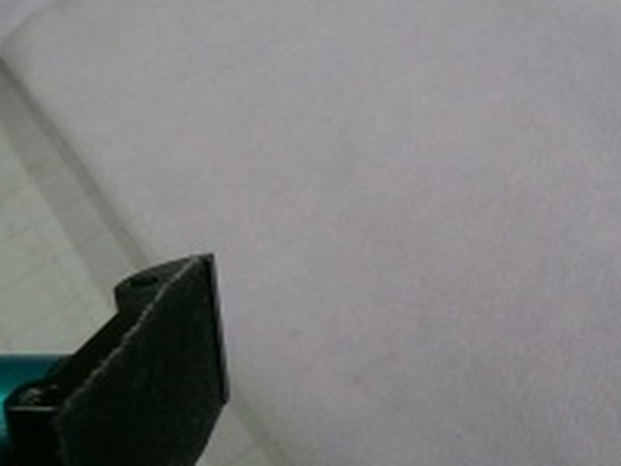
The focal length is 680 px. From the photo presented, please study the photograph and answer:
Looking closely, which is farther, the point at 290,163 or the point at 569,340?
the point at 290,163

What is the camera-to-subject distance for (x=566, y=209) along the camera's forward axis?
0.204 meters

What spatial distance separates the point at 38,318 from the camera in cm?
22.1

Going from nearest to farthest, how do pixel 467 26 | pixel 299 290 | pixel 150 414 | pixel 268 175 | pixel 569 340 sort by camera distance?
pixel 150 414 < pixel 569 340 < pixel 299 290 < pixel 268 175 < pixel 467 26

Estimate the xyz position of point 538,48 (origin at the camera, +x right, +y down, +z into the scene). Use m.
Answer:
(0.088, -0.071, 0.252)

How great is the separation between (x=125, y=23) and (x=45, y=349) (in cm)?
15.8

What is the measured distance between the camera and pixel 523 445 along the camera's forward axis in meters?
0.164

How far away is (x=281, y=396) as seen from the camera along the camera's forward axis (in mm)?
187

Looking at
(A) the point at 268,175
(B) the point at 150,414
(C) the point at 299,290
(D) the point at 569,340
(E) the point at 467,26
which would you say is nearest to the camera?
(B) the point at 150,414

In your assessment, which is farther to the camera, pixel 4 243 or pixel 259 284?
pixel 4 243

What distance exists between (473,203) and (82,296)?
0.126 m

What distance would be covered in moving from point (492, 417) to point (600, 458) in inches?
1.14

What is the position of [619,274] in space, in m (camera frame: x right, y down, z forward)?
(0.091, 0.012, 0.187)

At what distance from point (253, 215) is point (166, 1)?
0.137 metres

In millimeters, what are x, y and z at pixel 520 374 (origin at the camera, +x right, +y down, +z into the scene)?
(57, 38, 176)

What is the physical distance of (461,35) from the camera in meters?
0.264

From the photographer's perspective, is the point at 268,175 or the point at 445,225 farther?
the point at 268,175

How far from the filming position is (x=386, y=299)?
0.649 ft

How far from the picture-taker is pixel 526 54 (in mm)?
251

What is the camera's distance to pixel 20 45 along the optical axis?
12.31 inches

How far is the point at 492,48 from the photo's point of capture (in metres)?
0.257

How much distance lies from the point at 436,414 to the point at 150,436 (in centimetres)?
10.9

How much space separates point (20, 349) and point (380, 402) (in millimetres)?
110
